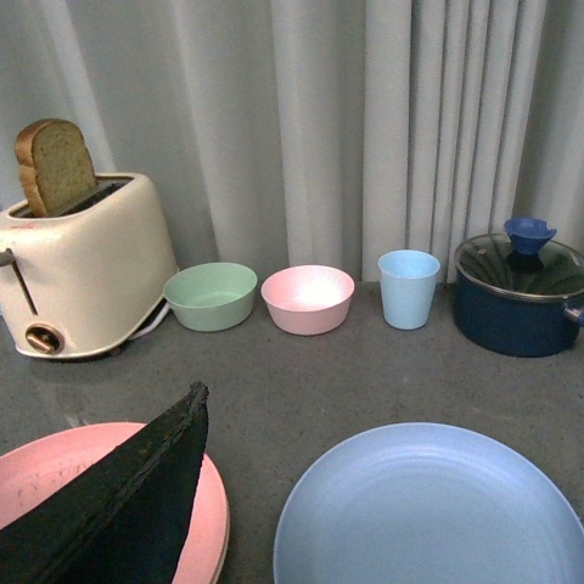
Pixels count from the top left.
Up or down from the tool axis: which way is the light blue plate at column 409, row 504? down
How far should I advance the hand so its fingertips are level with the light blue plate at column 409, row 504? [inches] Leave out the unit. 7.0
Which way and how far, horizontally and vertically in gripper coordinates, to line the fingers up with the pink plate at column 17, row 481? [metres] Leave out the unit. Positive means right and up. [-0.286, -0.249]
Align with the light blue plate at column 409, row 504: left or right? right
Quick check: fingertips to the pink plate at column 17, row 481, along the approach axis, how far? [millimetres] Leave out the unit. 181
